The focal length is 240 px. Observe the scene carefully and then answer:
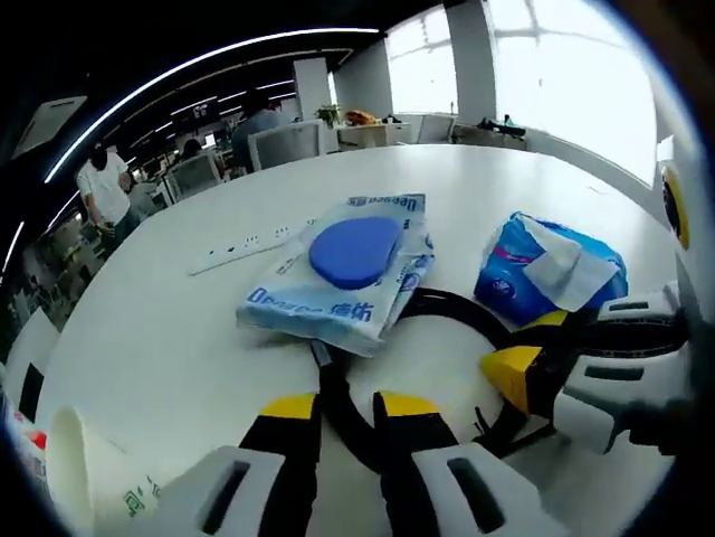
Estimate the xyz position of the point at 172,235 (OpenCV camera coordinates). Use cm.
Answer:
(-40.6, -10.7, 40.3)

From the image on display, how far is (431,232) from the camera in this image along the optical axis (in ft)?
0.872

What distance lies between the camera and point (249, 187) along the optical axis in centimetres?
56.4

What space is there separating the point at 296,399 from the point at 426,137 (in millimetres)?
2597

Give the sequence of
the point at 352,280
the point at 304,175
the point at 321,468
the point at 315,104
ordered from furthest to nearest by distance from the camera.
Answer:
the point at 315,104, the point at 304,175, the point at 352,280, the point at 321,468

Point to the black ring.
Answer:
(447, 302)

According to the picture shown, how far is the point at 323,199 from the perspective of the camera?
0.386 metres

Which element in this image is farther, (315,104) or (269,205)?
(315,104)

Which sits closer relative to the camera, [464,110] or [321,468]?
[321,468]

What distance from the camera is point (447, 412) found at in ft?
0.370

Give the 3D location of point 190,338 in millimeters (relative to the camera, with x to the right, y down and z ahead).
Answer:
(-153, 51, 177)

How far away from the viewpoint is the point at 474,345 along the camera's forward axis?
0.471 ft

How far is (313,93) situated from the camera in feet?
12.579

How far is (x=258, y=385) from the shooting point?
0.141 m

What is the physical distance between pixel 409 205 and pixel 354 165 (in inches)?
16.17

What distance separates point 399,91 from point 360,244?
488.9 cm

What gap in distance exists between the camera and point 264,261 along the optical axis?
25.7 cm

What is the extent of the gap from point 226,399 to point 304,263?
0.437ft
